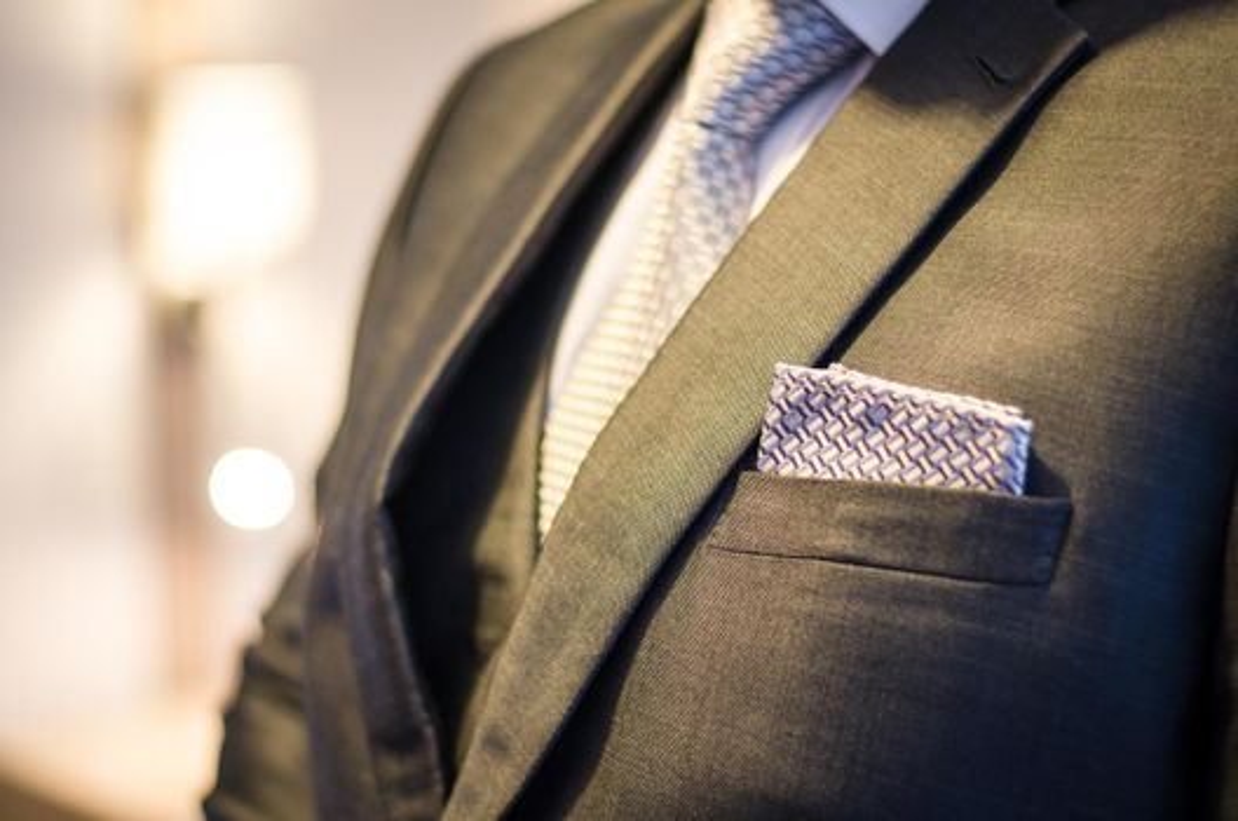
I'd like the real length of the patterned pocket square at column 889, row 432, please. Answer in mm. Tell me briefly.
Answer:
Around 80 mm long.
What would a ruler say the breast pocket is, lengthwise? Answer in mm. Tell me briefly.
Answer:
Around 102 mm, longest side.
